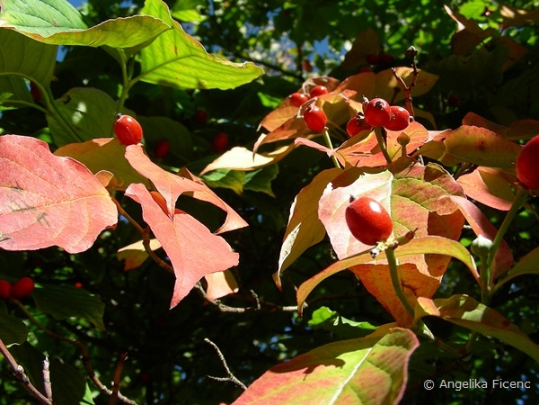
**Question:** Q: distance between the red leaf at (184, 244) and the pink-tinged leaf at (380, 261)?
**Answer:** 6.1cm.

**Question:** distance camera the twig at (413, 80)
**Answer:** 30.9cm.

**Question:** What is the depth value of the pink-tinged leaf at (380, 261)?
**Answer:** 26.2cm.

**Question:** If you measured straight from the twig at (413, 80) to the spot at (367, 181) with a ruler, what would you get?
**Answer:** 5.2cm.

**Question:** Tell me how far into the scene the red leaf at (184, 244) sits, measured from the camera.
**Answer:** 26.9cm.

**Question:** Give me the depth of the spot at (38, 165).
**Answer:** 27.6cm.

